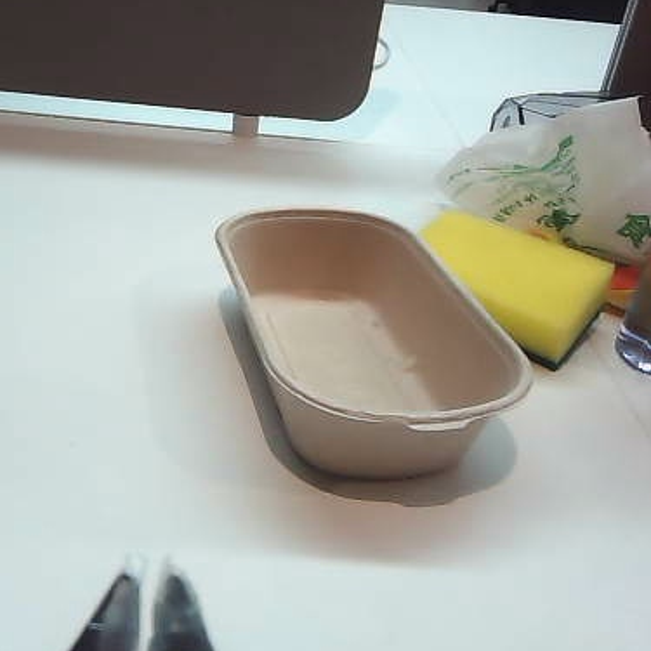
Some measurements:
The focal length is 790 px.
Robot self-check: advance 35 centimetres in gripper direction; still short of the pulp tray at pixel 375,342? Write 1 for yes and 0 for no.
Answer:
0
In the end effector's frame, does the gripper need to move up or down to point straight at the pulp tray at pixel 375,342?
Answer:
Down.
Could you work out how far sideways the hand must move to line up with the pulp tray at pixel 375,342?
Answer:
9.2 centimetres right.
